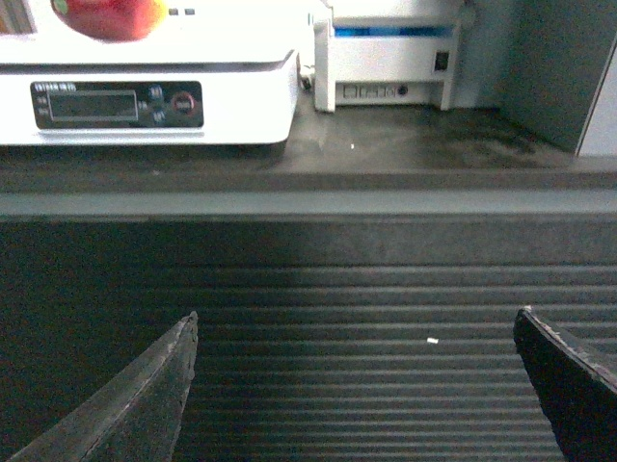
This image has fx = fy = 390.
**Question:** Compute the distance between the fingertips and the mango seen at (109, 17). Reply in plain English.
**Answer:** Roughly 13.7 in.

**Question:** Distance and direction, both horizontal and vertical, from the gripper's aim to the white-and-blue printer seen at (386, 63)? Reply in plain English.
**Answer:** Move 2.5 in right and 0.8 in up.

**Question:** Is the white scale seen at (242, 78) less than 5.1 in away from the gripper tips or not? True or false?
**Answer:** False.

